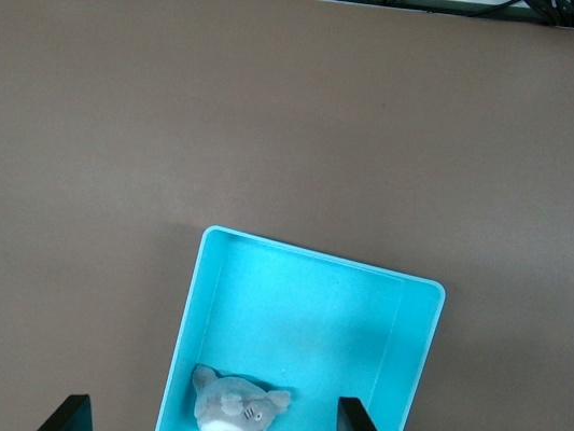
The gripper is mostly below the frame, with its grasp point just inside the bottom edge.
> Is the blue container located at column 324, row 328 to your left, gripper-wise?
no
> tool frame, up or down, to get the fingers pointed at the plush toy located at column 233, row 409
down
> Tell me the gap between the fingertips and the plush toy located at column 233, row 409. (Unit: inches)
12.3 in
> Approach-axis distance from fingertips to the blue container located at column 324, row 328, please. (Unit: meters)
0.345 m
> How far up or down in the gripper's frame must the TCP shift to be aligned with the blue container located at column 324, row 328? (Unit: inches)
down: 1.9 in
